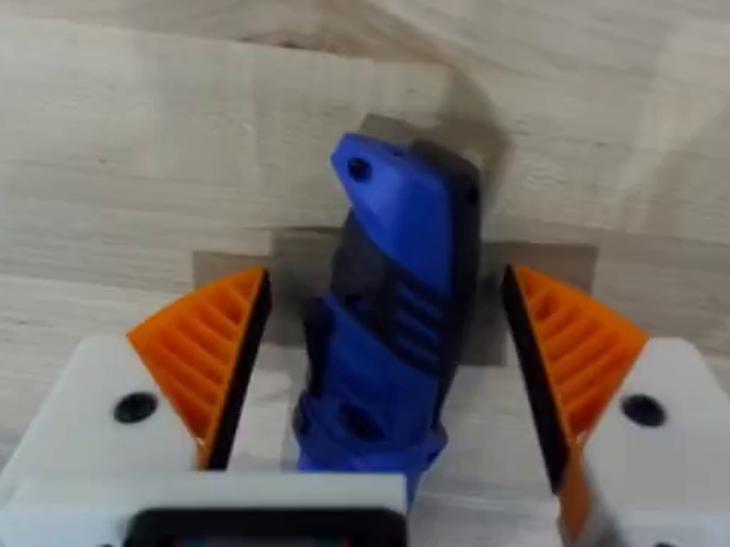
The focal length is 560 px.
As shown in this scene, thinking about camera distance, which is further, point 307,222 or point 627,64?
point 307,222

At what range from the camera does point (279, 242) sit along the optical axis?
20.2 cm

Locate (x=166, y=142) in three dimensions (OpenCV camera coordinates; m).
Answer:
(-0.067, -0.044, 0.188)

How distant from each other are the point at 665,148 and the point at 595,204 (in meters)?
0.03

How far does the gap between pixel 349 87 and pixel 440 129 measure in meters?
0.03

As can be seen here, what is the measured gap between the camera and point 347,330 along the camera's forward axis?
176 millimetres

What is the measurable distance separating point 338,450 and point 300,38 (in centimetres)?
14.3

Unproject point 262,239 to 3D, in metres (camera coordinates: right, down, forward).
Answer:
(-0.037, -0.012, 0.202)

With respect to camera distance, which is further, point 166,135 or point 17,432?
point 17,432

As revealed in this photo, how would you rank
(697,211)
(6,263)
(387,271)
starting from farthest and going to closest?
(6,263) → (697,211) → (387,271)

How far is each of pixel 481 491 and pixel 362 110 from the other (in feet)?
0.57

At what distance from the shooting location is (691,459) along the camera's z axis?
0.452 ft

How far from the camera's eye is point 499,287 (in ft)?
0.67

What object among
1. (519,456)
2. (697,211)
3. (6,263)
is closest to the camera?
(697,211)

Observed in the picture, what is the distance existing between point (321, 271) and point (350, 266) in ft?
0.10

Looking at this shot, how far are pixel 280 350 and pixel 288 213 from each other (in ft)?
0.19

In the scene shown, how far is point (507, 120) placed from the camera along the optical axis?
17.9 cm

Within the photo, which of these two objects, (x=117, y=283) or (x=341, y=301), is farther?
(x=117, y=283)

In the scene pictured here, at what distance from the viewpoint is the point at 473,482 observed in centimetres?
24.5

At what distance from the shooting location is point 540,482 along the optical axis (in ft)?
0.80

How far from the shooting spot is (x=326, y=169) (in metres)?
0.19

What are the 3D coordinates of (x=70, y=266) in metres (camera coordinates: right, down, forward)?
(-0.110, -0.003, 0.210)

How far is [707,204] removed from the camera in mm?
187
